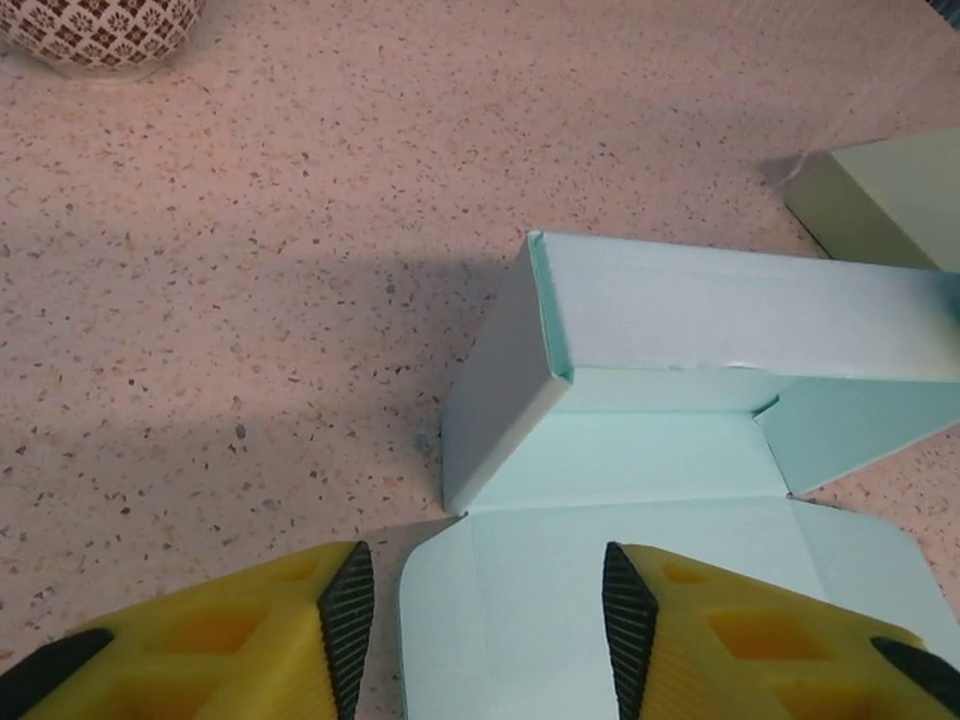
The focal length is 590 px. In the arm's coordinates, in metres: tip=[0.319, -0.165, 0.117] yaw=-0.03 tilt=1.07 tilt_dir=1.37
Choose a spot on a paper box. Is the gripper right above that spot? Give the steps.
Paper box: pixel (648, 396)
Where the gripper would land: (391, 649)
Offset right in the picture: about 0.096 m
Offset up in the picture: about 0.096 m
Picture right, in the arm's axes = (cos(yaw), sin(yaw)) = (cos(-0.03), sin(-0.03)) = (1.000, -0.030)
Picture up, in the arm's axes = (-sin(yaw), cos(yaw)) = (0.030, 1.000)
Move = offset right * picture right + offset up * picture up = 0.096 * (1.000, -0.030) + 0.096 * (0.030, 1.000) = (0.099, 0.093) m
Target = tip + move = (0.319, -0.165) + (0.099, 0.093) = (0.418, -0.072) m
Distance to move = sqrt(0.099^2 + 0.093^2) = 0.136 m
Lined up (within 0.02 m)? 0.136 >= 0.02, so no
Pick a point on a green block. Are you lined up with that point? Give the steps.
Green block: pixel (878, 203)
Where the gripper would land: (391, 649)
Offset right in the picture: about 0.236 m
Offset up in the picture: about 0.219 m
Picture right, in the arm's axes = (cos(yaw), sin(yaw)) = (cos(-0.03), sin(-0.03)) = (1.000, -0.030)
Picture up, in the arm's axes = (-sin(yaw), cos(yaw)) = (0.030, 1.000)
Move = offset right * picture right + offset up * picture up = 0.236 * (1.000, -0.030) + 0.219 * (0.030, 1.000) = (0.243, 0.212) m
Target = tip + move = (0.319, -0.165) + (0.243, 0.212) = (0.562, 0.047) m
Distance to move = sqrt(0.243^2 + 0.212^2) = 0.322 m
Lined up (within 0.02 m)? 0.322 >= 0.02, so no
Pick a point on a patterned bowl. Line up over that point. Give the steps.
Patterned bowl: pixel (87, 38)
Where the gripper would land: (391, 649)
Offset right in the picture: about -0.143 m
Offset up in the picture: about 0.205 m
Picture right, in the arm's axes = (cos(yaw), sin(yaw)) = (cos(-0.03), sin(-0.03)) = (1.000, -0.030)
Picture up, in the arm's axes = (-sin(yaw), cos(yaw)) = (0.030, 1.000)
Move = offset right * picture right + offset up * picture up = -0.143 * (1.000, -0.030) + 0.205 * (0.030, 1.000) = (-0.137, 0.209) m
Target = tip + move = (0.319, -0.165) + (-0.137, 0.209) = (0.182, 0.044) m
Distance to move = sqrt((-0.137)^2 + 0.209^2) = 0.250 m
Lined up before moving (within 0.02 m)? 0.250 >= 0.02, so no
